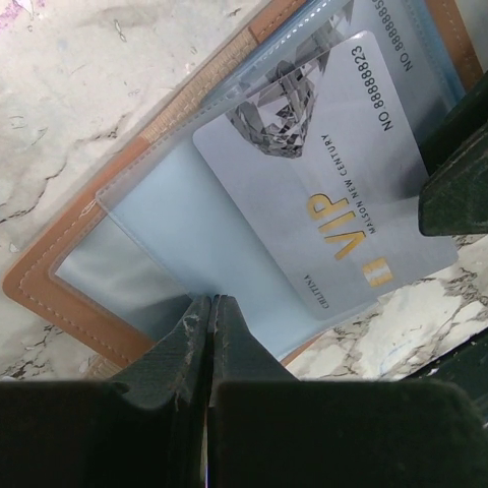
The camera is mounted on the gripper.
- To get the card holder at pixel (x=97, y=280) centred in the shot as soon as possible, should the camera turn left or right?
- Left.
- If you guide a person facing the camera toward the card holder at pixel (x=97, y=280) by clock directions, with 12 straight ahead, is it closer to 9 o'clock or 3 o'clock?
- 3 o'clock.
